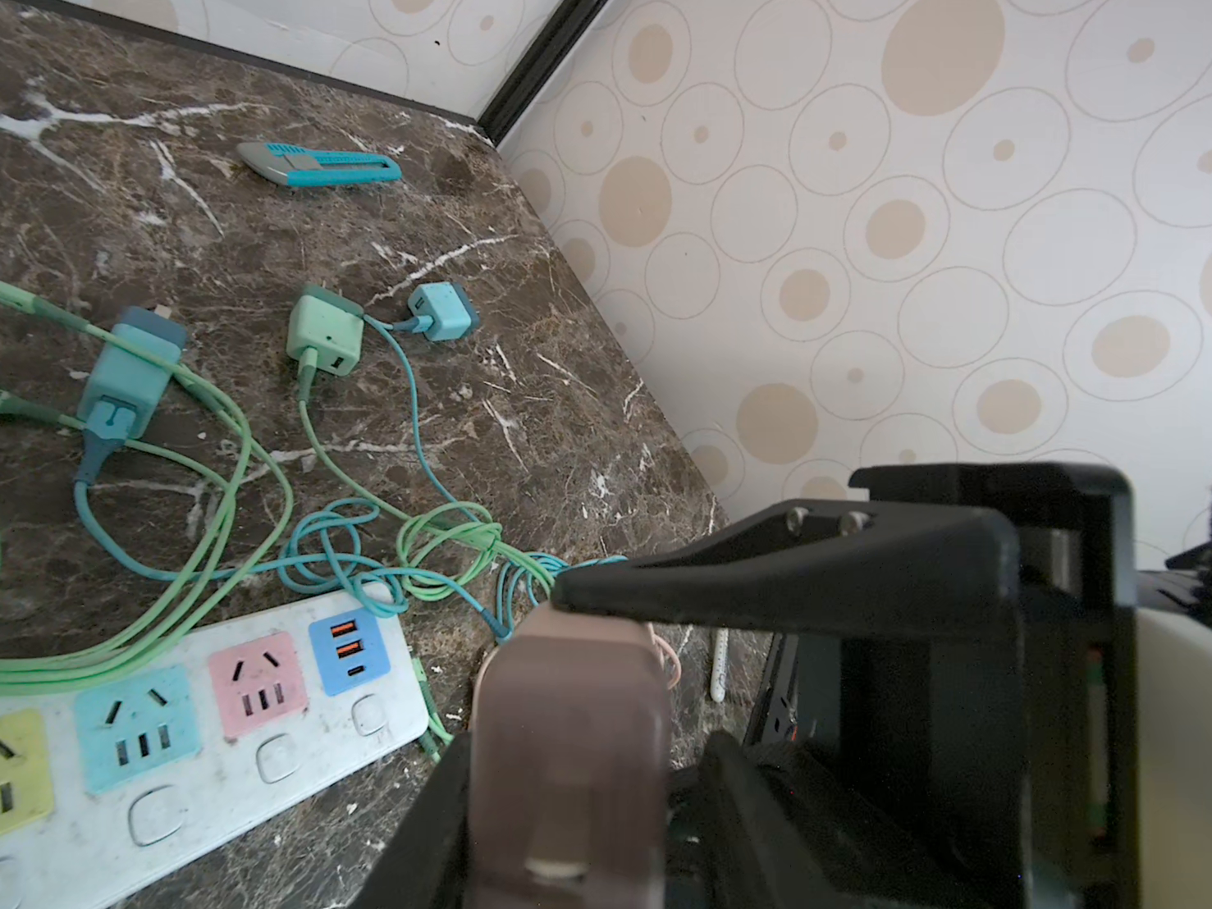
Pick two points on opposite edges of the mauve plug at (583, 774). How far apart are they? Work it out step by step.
Actual size ~ 2.8 cm
Edges: (470, 769), (667, 778)
Apparent size = sqrt((667 - 470)**2 + (778 - 769)**2) = 197 px
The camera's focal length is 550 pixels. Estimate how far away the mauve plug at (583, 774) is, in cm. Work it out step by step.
Depth = focal length * actual size / apparent size = 550 * 2.8 / 197 = 7.8 cm
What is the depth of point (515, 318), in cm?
56.9
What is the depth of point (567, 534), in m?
0.474
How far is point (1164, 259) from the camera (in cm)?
52.5
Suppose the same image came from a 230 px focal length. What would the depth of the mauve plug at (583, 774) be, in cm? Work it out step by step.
Depth = focal length * actual size / apparent size = 230 * 2.8 / 197 = 3.3 cm
